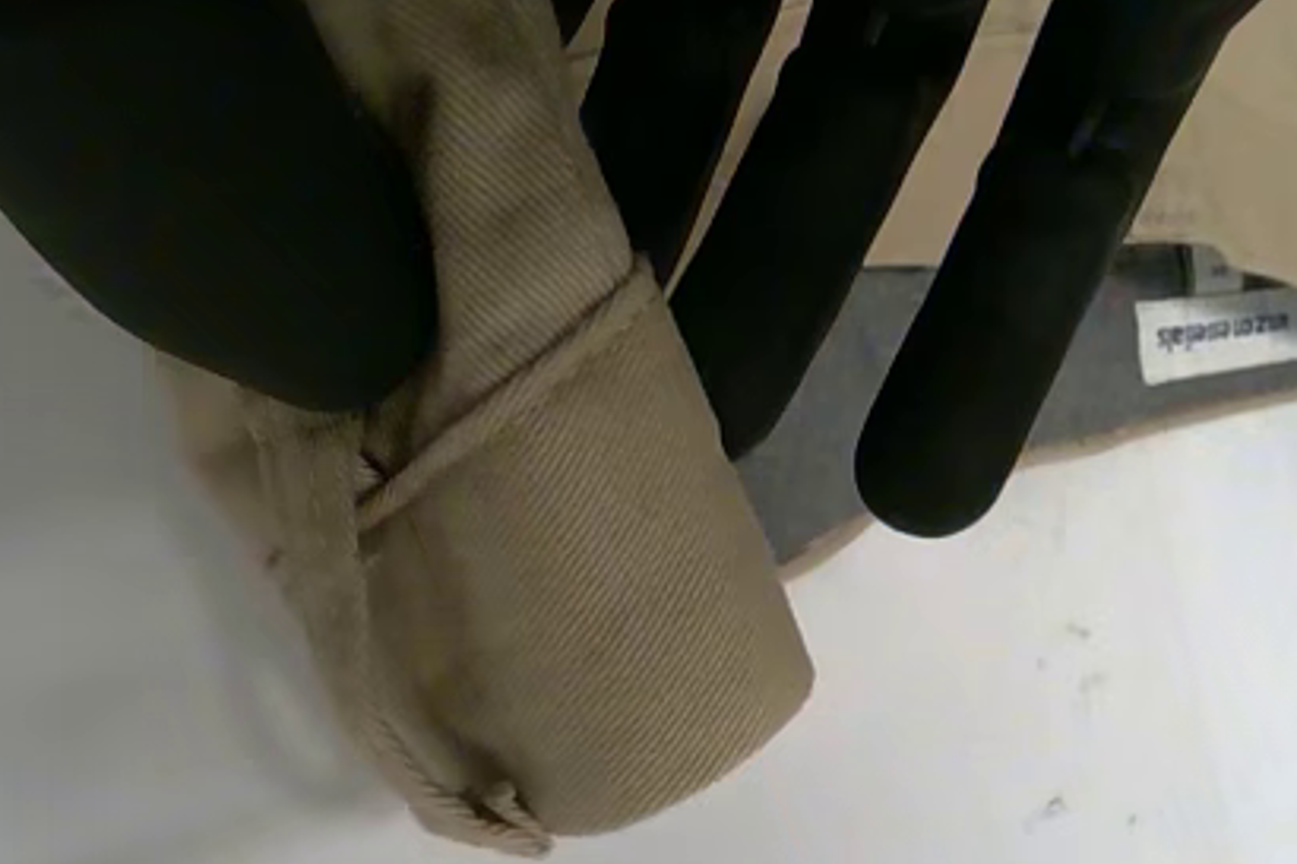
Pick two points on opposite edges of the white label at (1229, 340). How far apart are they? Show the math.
Physical span ≈ 1.8 cm
Edge pixels: (1224, 294), (1234, 373)
Span in the image = √((1234 − 1224)² + (373 − 294)²) = 80 px
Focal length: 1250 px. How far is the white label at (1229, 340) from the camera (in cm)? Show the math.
Distance from the camera = focal length × physical span / span in the image = 1250 × 1.8 / 80 = 28.1 cm
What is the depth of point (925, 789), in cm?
22.0
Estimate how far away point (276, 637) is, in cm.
16.3
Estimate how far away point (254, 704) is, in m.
0.161
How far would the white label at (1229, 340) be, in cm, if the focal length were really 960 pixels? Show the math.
Distance from the camera = focal length × physical span / span in the image = 960 × 1.8 / 80 = 21.6 cm
